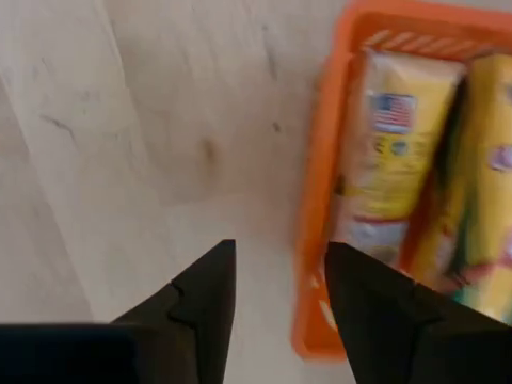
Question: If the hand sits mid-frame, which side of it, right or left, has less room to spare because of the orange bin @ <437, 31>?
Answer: Right

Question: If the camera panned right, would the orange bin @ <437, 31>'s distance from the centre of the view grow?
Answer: No

